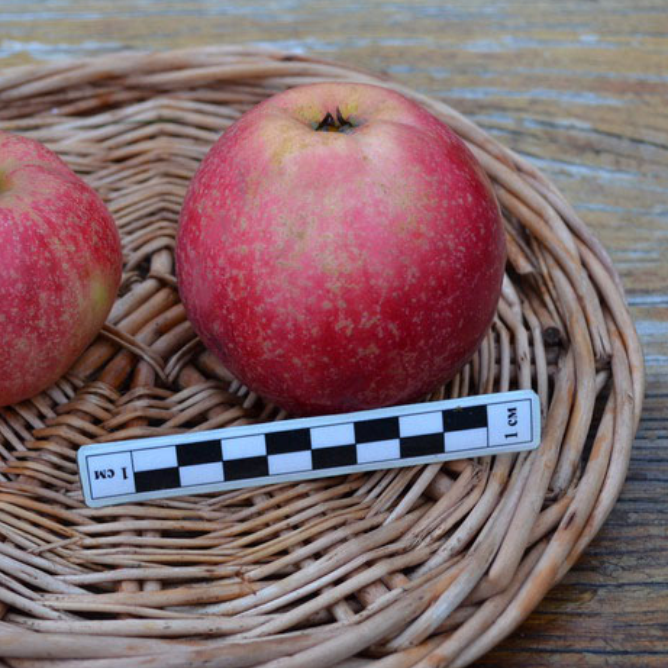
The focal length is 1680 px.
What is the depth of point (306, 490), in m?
0.390
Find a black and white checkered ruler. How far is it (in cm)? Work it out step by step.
Pixel: (307, 448)
Edge pixels: (81, 478), (538, 418)
Size in pixels = √((538 - 81)² + (478 - 418)²) = 461 px
Real size ≈ 10.4 cm
Depth = focal length · real size / size in pixels = 1680 · 10.4 / 461 = 37.9 cm
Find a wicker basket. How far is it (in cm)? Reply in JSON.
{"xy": [141, 577], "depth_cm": 36.5}
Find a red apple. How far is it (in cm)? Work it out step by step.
Pixel: (339, 248)
Edge pixels: (296, 89), (386, 405)
Size in pixels = √((386 - 296)² + (405 - 89)²) = 329 px
Real size ≈ 7.3 cm
Depth = focal length · real size / size in pixels = 1680 · 7.3 / 329 = 37.3 cm
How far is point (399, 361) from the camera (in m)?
0.376
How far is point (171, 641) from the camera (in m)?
0.348
